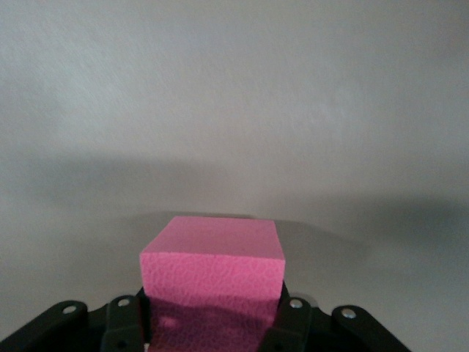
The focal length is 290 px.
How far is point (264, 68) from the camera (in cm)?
18.6
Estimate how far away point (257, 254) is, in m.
0.12
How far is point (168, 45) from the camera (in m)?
0.18
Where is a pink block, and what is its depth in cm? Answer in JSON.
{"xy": [212, 270], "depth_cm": 11.4}
